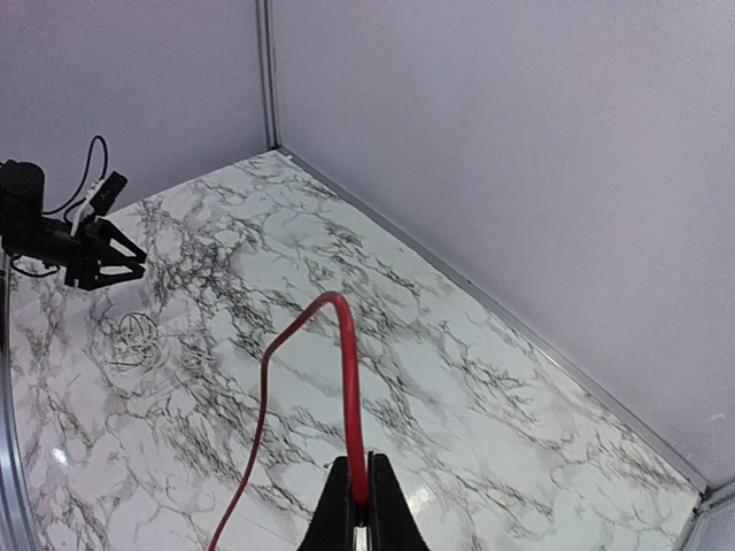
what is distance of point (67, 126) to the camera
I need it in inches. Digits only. 25.2
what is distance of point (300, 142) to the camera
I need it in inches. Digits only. 35.7
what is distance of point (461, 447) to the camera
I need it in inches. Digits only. 16.8
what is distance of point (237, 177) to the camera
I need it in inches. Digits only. 33.8
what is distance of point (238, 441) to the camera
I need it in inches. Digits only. 16.7
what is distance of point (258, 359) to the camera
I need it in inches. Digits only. 20.1
